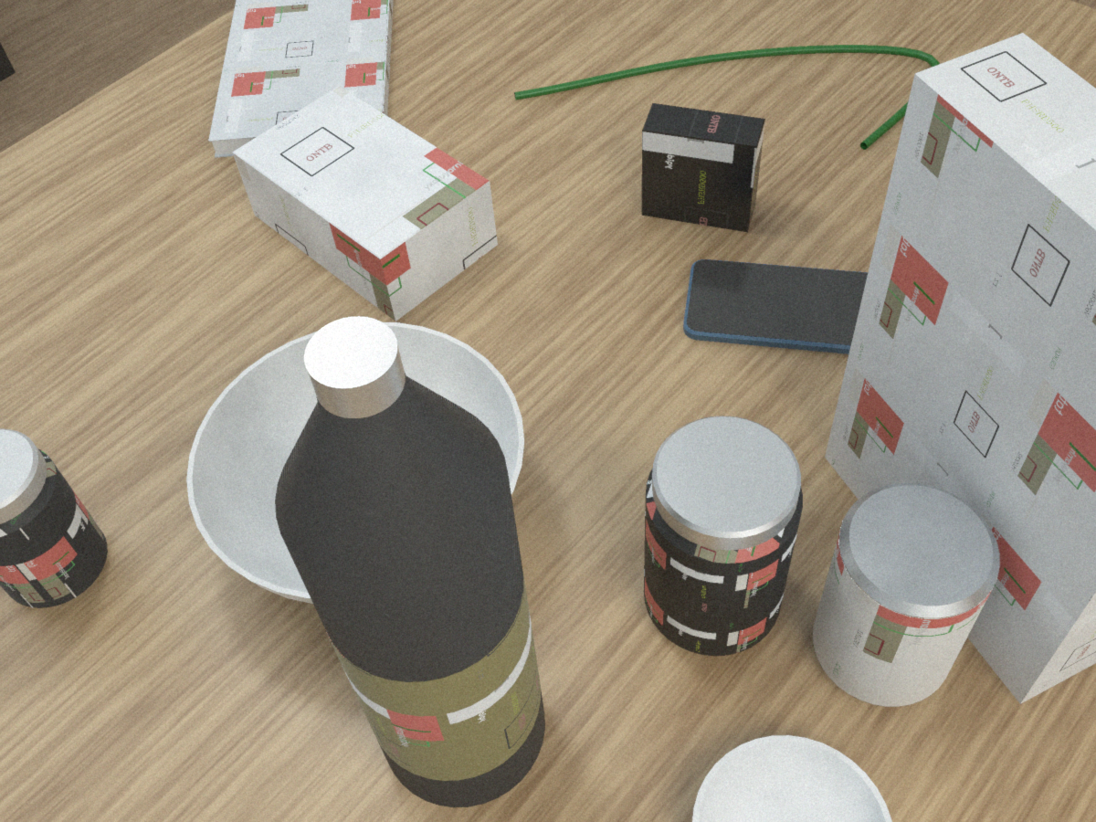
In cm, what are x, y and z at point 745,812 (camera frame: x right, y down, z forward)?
(9.9, 20.2, 57.4)

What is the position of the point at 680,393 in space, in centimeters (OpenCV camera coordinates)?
(8.6, -1.2, 74.2)

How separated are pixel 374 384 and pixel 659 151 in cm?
48.2

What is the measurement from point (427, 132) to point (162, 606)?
438 millimetres

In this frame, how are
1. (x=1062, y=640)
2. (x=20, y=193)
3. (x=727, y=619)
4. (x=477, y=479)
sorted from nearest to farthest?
(x=477, y=479) < (x=1062, y=640) < (x=727, y=619) < (x=20, y=193)

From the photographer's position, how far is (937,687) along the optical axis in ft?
1.975

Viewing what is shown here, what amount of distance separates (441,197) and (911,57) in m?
0.429

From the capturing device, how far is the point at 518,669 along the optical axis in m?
0.509

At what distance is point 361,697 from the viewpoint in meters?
0.509

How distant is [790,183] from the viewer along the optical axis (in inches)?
33.71

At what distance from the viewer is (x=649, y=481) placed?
0.571 meters

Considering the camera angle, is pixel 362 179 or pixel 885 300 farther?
pixel 362 179

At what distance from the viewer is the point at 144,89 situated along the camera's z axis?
0.973 meters

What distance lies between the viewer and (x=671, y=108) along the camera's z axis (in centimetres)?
79.2

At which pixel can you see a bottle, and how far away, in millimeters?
(415, 568), 401 millimeters

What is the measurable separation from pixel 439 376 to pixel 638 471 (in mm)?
137

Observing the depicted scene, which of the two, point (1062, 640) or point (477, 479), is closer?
point (477, 479)

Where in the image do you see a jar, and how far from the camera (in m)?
[720,533], 0.531 m

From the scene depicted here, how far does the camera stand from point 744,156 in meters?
0.773
